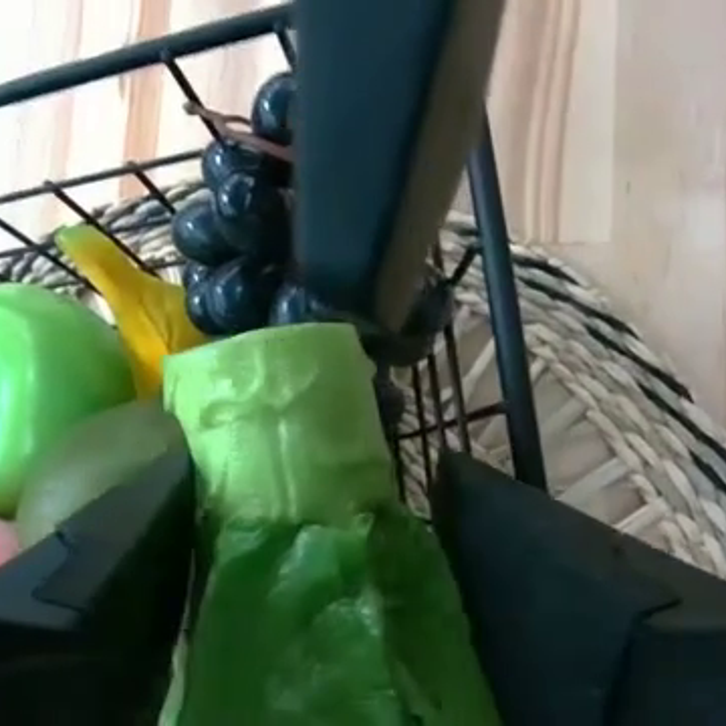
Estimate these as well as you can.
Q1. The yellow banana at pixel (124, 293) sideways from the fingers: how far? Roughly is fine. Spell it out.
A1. left five centimetres

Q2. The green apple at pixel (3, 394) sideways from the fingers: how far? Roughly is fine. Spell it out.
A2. left nine centimetres

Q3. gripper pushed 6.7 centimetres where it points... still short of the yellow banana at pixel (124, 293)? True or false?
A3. true

